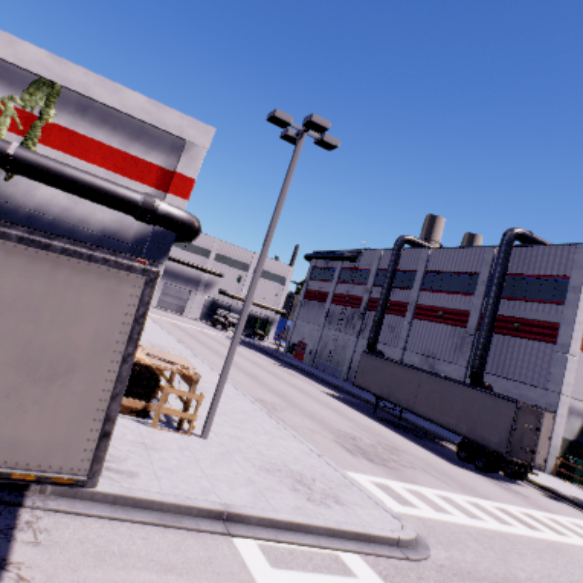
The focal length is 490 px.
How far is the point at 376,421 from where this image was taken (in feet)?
105

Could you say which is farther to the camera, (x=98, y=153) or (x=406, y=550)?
(x=98, y=153)

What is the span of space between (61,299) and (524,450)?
25005mm

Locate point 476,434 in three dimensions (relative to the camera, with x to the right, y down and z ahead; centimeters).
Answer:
(979, 733, 2714)

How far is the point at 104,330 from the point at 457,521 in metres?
13.7

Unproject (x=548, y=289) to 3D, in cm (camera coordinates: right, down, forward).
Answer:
(1810, -38, 3492)

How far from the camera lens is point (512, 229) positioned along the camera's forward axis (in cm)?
3709

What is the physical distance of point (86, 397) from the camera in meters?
6.15

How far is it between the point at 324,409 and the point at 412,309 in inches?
791

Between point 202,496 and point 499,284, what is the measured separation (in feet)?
104

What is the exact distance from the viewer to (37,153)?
17.2 meters

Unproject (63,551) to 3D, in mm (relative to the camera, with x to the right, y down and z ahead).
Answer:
(-3287, 3669, 7499)

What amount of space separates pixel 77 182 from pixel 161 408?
361 inches

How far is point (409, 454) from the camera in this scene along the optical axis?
81.0 feet

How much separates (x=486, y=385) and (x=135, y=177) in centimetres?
2879

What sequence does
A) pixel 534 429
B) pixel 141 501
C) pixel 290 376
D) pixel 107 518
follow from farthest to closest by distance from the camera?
pixel 290 376
pixel 534 429
pixel 141 501
pixel 107 518

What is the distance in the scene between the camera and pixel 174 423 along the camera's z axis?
1512cm

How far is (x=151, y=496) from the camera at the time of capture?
31.3ft

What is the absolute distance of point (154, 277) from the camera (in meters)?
6.37

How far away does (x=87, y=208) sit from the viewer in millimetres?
19162

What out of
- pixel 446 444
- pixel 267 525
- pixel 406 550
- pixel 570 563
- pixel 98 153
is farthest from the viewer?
pixel 446 444

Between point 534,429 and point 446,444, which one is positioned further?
point 446,444

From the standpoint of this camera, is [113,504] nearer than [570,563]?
Yes
